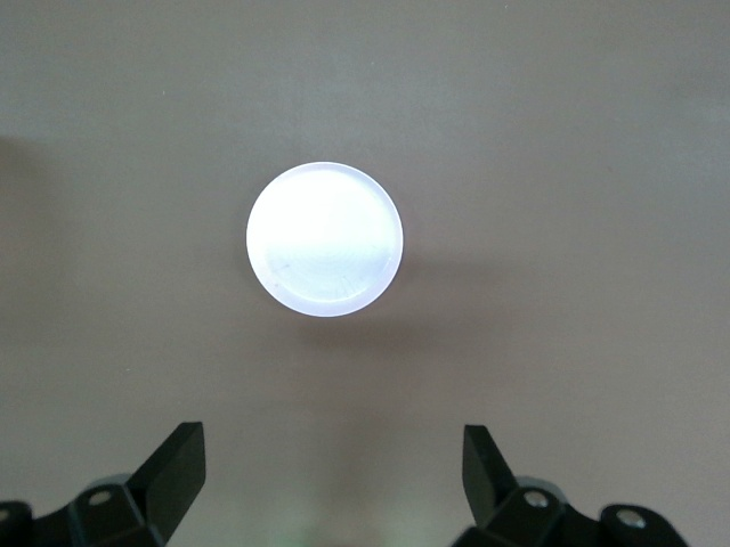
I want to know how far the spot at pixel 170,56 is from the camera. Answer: Depth: 49.6 centimetres.
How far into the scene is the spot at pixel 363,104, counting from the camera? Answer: 51.0 centimetres from the camera.
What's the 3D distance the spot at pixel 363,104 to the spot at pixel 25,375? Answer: roughly 55.5 centimetres
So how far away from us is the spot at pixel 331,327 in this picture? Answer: Roughly 56.5 centimetres.
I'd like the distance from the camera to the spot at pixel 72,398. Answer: 57.9 centimetres, roughly.
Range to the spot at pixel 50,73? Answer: 49.7 centimetres.
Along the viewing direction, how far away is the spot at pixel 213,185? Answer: About 52.6 centimetres.
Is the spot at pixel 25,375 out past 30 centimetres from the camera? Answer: Yes.
